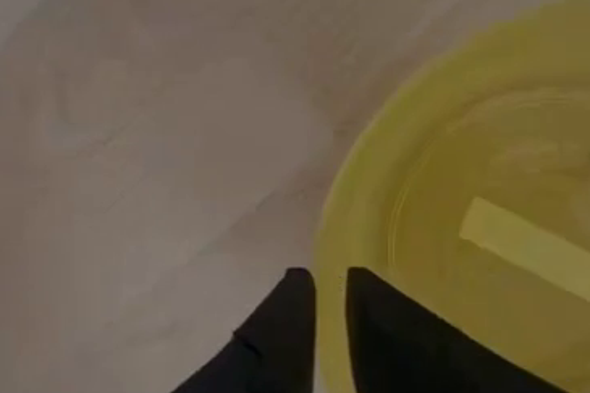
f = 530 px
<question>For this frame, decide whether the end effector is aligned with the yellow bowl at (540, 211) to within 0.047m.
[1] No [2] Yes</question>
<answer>1</answer>
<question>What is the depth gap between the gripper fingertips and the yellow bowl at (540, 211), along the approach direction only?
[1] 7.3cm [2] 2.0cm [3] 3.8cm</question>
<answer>3</answer>
